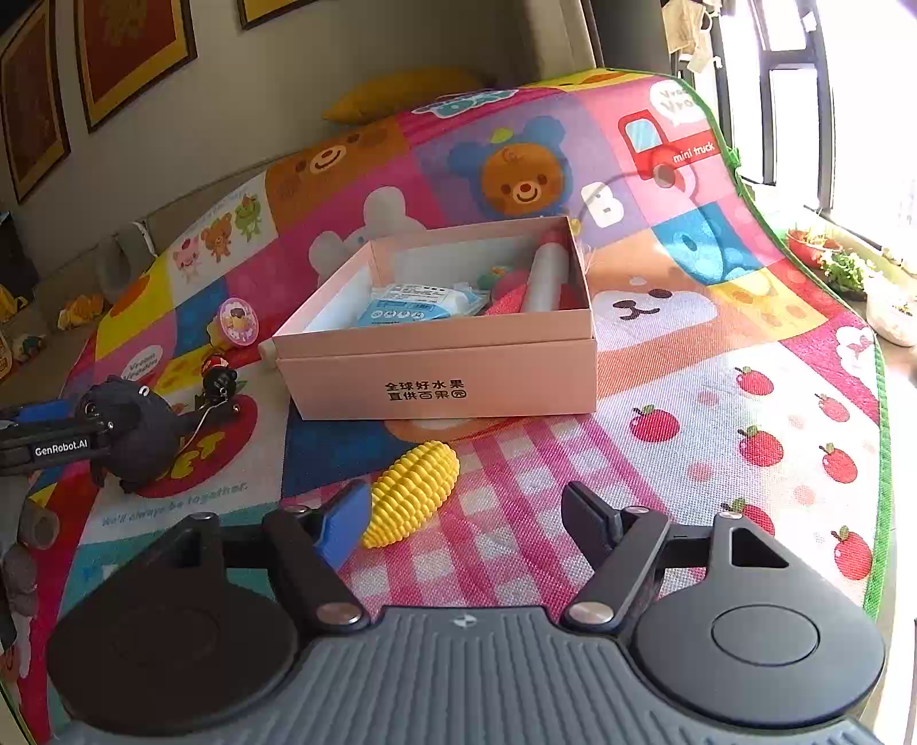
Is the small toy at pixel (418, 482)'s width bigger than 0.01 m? Yes
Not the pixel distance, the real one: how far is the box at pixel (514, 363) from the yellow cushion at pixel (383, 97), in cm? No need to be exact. About 95 cm
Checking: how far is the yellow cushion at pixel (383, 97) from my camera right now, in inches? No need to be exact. About 33 in
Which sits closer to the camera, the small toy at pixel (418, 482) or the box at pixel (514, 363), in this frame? The small toy
